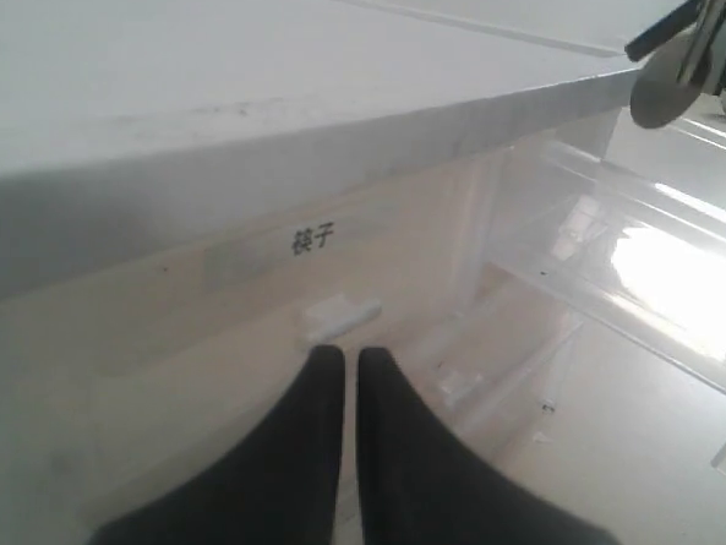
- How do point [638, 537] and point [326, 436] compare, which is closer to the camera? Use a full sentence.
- Of point [638, 537] and point [326, 436], the lower depth value goes to point [326, 436].
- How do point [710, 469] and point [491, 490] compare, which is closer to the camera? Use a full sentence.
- Of point [710, 469] and point [491, 490], the lower depth value goes to point [491, 490].
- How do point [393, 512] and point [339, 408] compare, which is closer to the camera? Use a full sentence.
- Of point [393, 512] and point [339, 408], the lower depth value goes to point [393, 512].
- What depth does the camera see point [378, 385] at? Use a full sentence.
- The image puts point [378, 385] at a depth of 0.098m.
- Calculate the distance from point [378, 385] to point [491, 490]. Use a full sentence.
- The direct distance between point [378, 385] and point [491, 490] works out to 0.033m.
